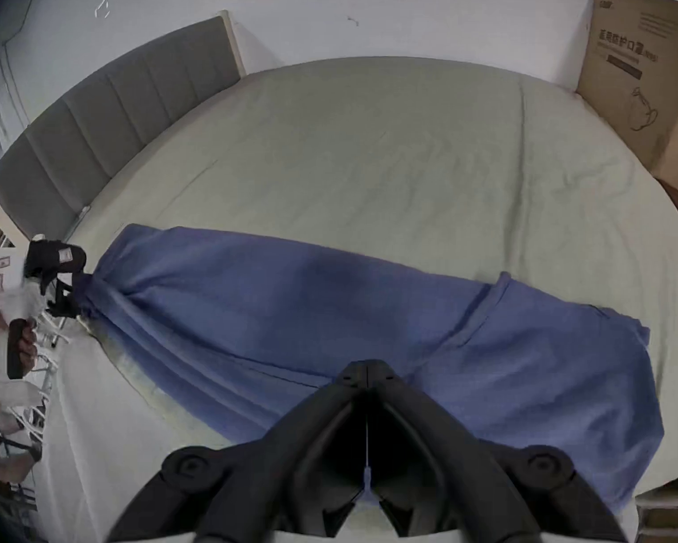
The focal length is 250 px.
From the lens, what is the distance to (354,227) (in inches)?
9.94

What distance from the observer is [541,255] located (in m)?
0.196

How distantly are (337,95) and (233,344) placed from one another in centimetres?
54.9

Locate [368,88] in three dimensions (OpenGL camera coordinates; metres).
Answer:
(0.062, 0.433, -0.493)

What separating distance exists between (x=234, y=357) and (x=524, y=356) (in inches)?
8.67

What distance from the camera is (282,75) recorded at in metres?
0.742

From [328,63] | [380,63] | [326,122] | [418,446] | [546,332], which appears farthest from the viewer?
[328,63]

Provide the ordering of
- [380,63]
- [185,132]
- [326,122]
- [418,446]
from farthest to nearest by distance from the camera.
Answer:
[380,63]
[185,132]
[326,122]
[418,446]

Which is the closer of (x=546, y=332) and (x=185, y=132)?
(x=546, y=332)

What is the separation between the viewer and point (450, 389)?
142 mm

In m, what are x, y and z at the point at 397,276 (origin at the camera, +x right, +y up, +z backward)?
(0.048, -0.005, -0.203)

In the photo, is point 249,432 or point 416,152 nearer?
point 249,432

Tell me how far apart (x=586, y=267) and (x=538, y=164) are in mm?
183

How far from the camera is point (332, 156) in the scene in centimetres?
33.3

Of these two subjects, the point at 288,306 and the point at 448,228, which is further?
the point at 448,228

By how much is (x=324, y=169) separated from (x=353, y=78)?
472 millimetres

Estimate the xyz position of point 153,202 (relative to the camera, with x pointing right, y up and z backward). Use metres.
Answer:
(-0.341, 0.119, -0.371)

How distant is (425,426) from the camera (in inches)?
2.33

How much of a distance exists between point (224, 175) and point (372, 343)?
34.2 centimetres

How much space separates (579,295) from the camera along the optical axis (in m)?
0.165

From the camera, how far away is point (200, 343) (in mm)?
199

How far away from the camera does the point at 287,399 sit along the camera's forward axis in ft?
0.531

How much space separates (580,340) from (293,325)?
0.786ft
